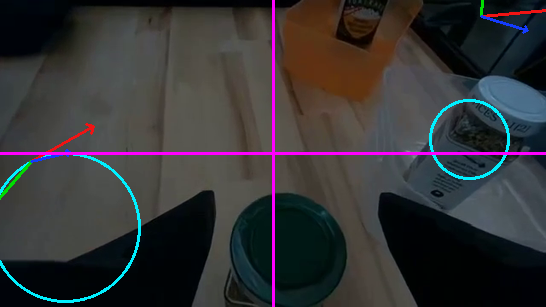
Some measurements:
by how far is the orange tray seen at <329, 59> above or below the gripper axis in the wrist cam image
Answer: 4.7 cm up
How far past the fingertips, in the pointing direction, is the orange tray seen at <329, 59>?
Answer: About 23.1 cm
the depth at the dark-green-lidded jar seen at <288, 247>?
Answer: About 10.4 cm
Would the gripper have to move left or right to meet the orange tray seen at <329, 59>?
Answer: Right
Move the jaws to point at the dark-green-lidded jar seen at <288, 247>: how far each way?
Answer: 0.5 cm left; 1.3 cm down
